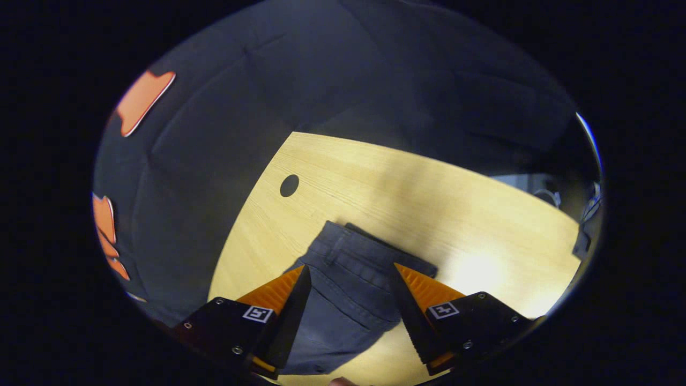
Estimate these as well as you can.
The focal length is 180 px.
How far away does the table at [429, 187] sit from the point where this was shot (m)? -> 0.224 meters
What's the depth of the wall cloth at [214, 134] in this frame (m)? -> 0.331 meters
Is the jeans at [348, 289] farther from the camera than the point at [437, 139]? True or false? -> False
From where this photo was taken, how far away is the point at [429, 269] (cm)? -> 17.4 centimeters
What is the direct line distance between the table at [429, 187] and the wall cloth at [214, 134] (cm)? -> 50.8 centimeters
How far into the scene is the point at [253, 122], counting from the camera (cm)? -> 39.9 centimeters
